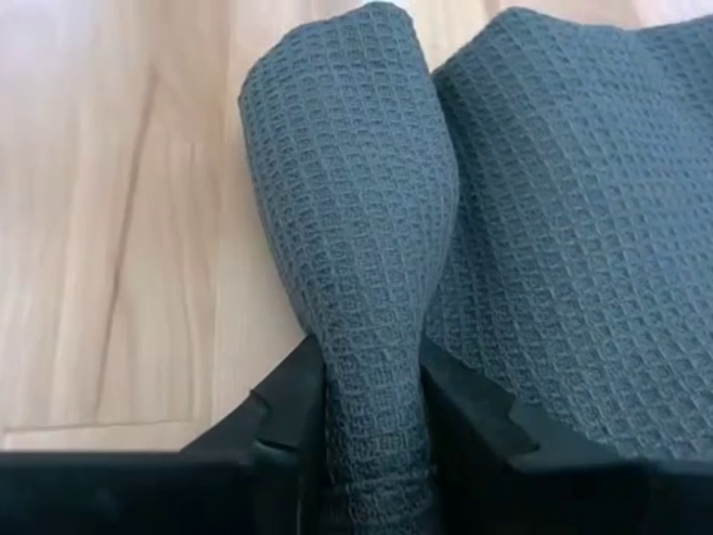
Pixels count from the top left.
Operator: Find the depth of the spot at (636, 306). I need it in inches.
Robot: 4.4
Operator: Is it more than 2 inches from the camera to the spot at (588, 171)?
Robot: yes
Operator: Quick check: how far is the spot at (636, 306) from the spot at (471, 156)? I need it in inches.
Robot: 2.1
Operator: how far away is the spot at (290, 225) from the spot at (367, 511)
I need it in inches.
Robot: 2.3
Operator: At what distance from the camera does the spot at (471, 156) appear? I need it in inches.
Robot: 5.0
